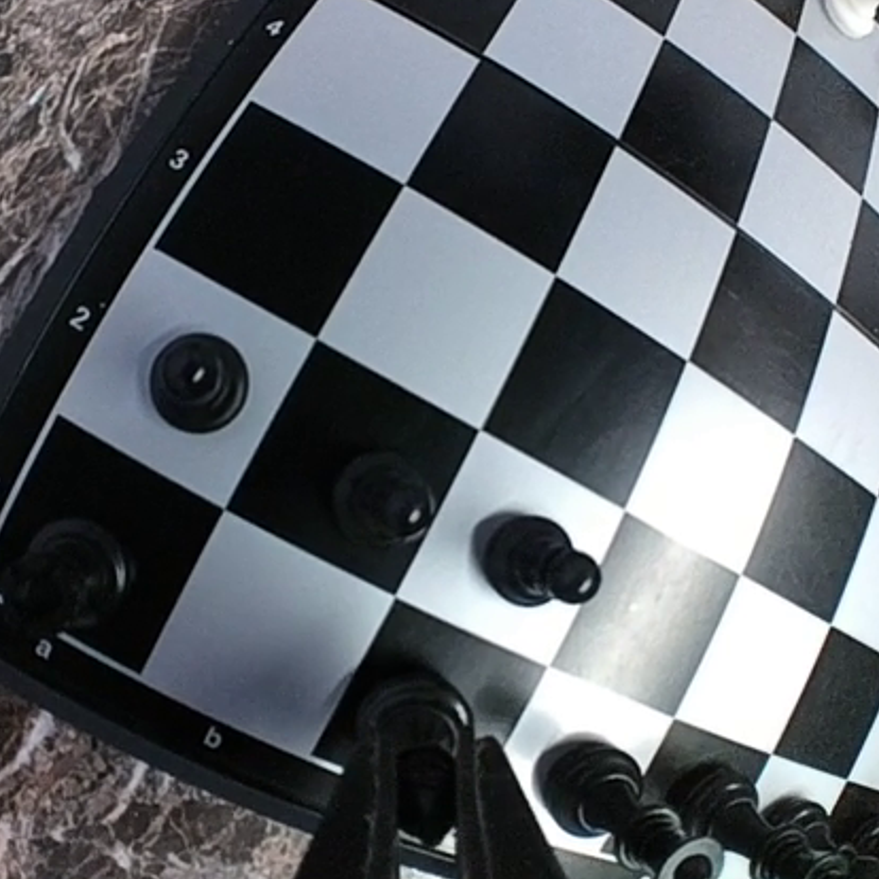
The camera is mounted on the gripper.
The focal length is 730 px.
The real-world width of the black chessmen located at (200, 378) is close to 0.015 metres.
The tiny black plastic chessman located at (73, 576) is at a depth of 0.099 metres.
